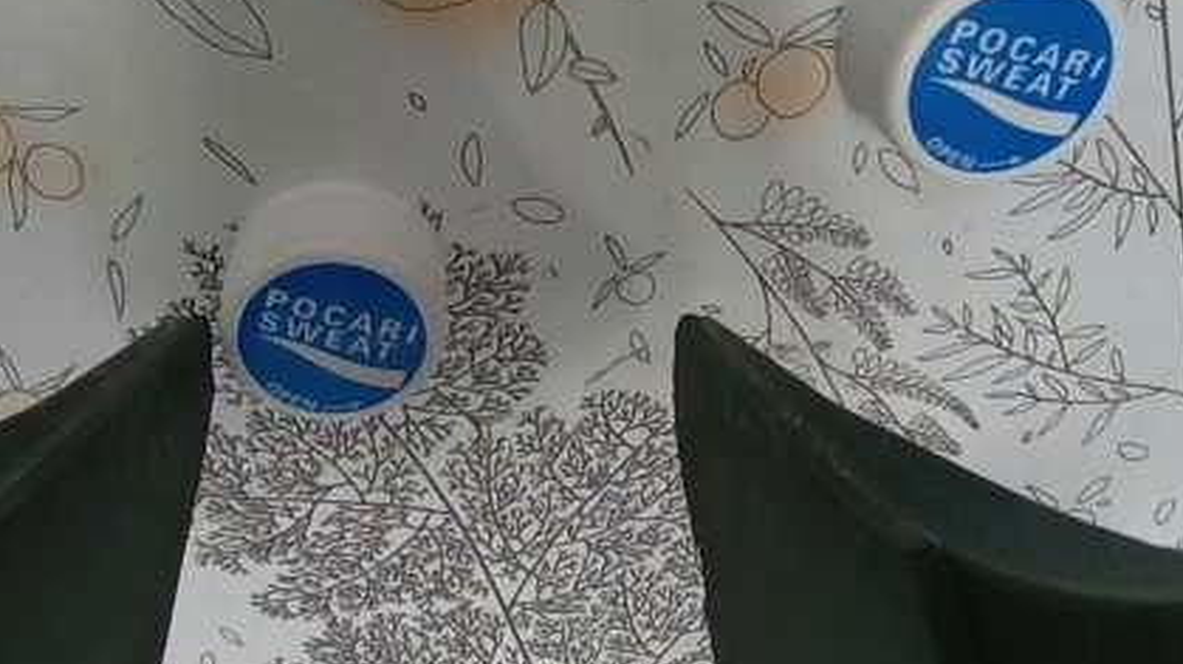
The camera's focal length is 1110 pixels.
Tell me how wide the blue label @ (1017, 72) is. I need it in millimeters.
24 millimeters.
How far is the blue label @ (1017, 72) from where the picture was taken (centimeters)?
12.9 centimeters.
